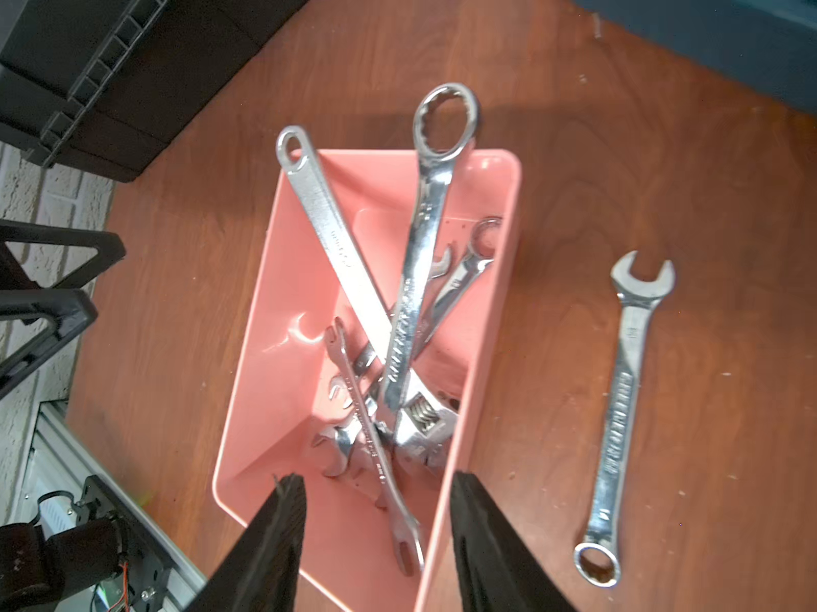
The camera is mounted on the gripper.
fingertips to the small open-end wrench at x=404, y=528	0.141 m
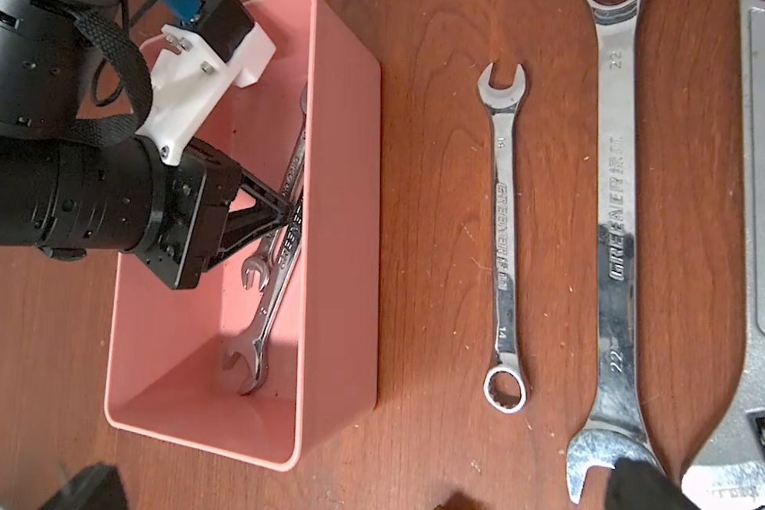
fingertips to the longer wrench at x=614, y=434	0.191 m
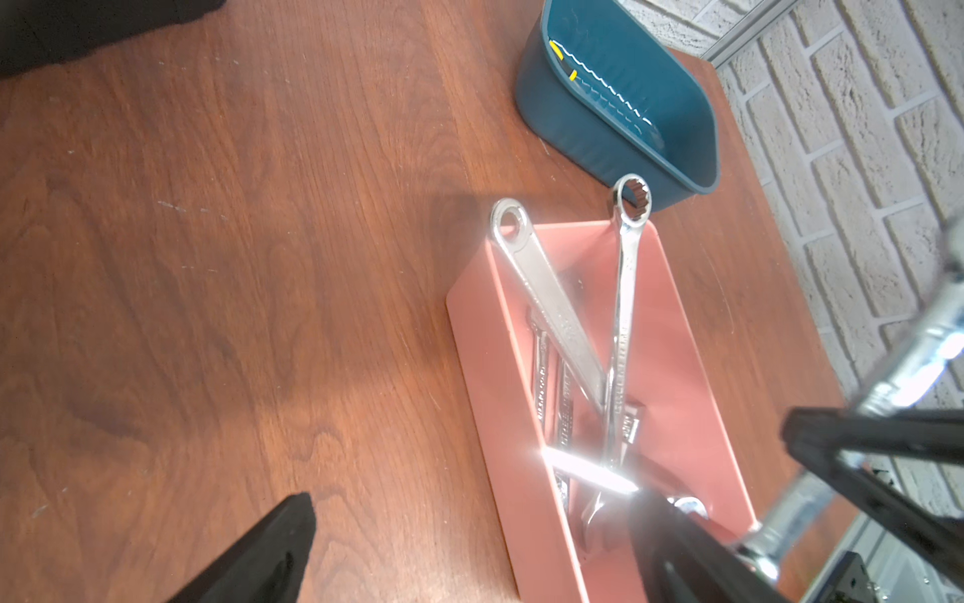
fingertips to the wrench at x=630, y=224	0.203 m
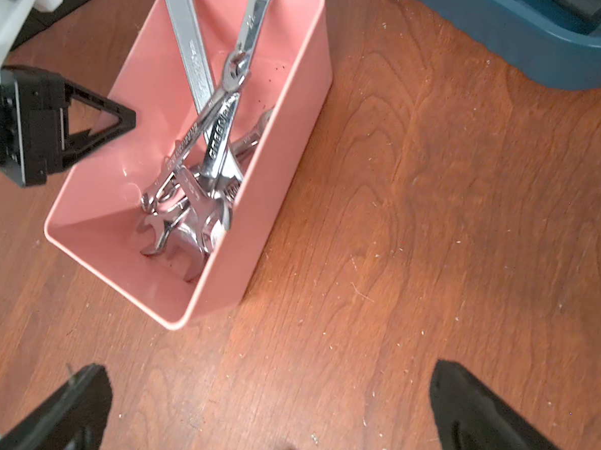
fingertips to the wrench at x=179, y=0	0.283 m
